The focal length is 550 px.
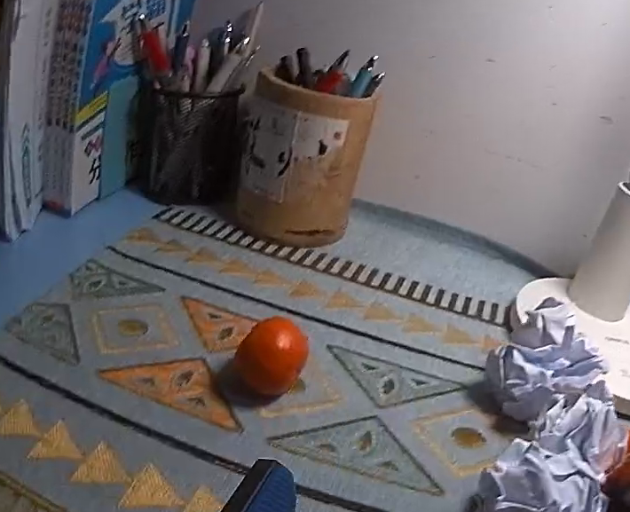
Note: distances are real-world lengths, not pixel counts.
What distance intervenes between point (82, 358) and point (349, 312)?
6.81 inches

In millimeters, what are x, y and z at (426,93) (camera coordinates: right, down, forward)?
(87, -138, 439)

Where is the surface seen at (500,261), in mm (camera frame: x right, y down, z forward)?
(162, 3, 461)

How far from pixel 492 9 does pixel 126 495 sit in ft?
1.357

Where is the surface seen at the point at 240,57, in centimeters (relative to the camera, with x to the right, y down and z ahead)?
(-6.9, -16.6, 43.9)

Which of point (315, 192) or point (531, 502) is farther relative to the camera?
point (315, 192)

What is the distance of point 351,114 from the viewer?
38.5 cm

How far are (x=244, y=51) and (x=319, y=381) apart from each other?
11.32 inches

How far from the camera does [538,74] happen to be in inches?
15.75

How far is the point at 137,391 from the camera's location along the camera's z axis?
10.48 inches

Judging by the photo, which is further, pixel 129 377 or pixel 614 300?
pixel 614 300

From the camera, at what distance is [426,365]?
1.054ft

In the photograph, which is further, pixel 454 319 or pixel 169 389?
pixel 454 319

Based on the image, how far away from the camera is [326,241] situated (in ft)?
1.429

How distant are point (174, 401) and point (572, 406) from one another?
196mm

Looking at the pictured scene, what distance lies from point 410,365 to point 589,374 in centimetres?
10.8

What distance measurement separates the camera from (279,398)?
27.8 centimetres

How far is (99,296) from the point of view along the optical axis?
0.331 m

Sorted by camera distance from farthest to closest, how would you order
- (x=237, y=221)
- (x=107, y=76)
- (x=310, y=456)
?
1. (x=237, y=221)
2. (x=107, y=76)
3. (x=310, y=456)

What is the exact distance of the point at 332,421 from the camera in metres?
0.268

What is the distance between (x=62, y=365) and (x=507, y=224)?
14.47 inches

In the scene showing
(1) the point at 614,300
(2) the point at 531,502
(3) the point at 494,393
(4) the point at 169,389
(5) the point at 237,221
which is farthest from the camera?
(5) the point at 237,221

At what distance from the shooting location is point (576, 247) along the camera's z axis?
44.1 cm
